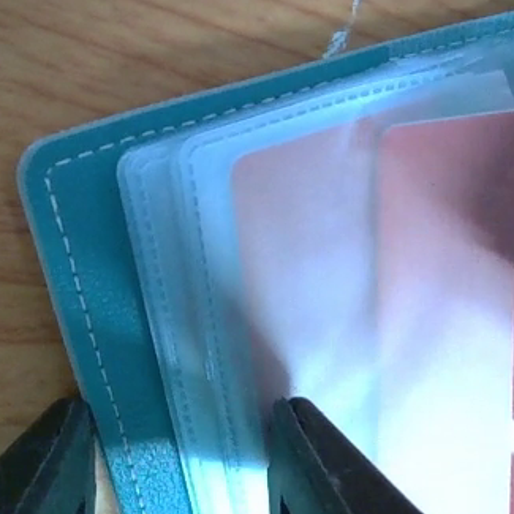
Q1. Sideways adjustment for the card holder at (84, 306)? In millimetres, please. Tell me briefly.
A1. Around 13 mm left.

